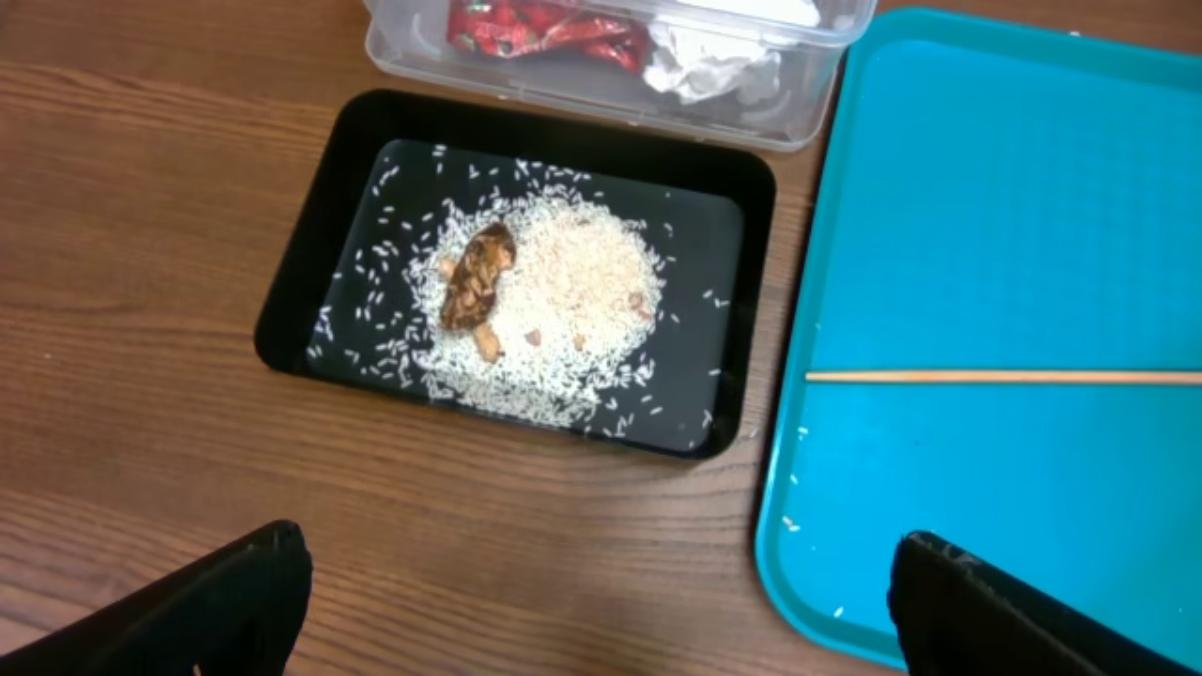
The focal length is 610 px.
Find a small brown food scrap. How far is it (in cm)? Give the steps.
Location: (491, 254)
Endpoints: (455, 328), (502, 224)
Span in the image = sqrt((502 - 455)^2 + (328 - 224)^2) = 114 px
Real span: about 7.1 cm
Depth = focal length * real span / span in the image = 610 * 7.1 / 114 = 38.0 cm
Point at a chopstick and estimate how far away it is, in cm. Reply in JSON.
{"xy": [819, 376], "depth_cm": 35.5}
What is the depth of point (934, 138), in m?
0.399
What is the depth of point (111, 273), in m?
0.390
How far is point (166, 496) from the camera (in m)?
0.349
